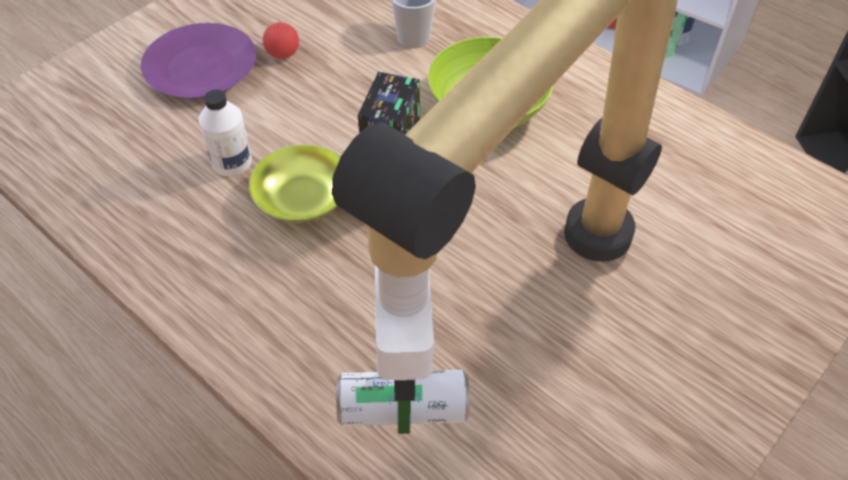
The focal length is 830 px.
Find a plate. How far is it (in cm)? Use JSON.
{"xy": [198, 59], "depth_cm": 141.5}
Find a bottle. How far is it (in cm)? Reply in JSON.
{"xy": [224, 135], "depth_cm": 119.0}
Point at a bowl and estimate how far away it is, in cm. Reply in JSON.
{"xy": [295, 183], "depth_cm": 124.2}
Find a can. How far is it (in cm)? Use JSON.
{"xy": [381, 408], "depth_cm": 82.8}
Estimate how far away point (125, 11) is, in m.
2.576
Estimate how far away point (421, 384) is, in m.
0.835
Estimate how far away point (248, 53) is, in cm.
140.7
